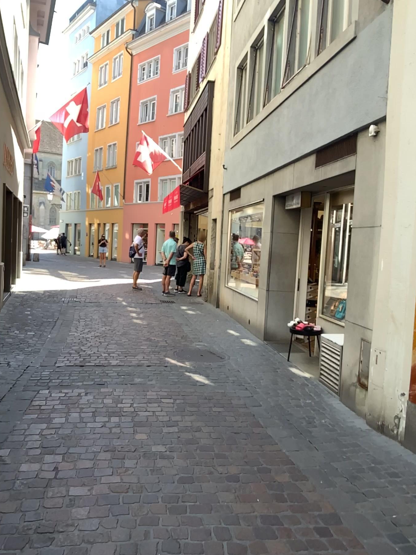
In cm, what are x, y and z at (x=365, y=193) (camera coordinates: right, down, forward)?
(141, -75, 439)

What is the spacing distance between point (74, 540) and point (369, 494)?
5.59 ft

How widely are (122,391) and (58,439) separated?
3.85 ft

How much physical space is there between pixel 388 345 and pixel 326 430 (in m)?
0.84

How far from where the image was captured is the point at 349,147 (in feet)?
16.1

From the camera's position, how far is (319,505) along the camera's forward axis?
108 inches

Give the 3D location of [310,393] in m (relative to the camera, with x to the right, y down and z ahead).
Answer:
(1.02, 1.16, 4.90)

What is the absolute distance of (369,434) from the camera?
3.85 m

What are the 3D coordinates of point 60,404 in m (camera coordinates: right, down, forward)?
(-1.23, 1.06, 4.10)

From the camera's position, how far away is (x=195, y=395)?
4.59 meters

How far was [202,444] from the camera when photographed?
3490 mm

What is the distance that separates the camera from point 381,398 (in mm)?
3920

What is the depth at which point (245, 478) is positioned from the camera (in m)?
3.00

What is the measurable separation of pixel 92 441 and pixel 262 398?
1.83m

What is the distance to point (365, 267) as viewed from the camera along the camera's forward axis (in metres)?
4.40

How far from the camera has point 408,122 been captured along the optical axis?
367cm

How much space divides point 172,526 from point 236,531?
32 cm

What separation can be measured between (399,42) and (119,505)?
12.3 ft
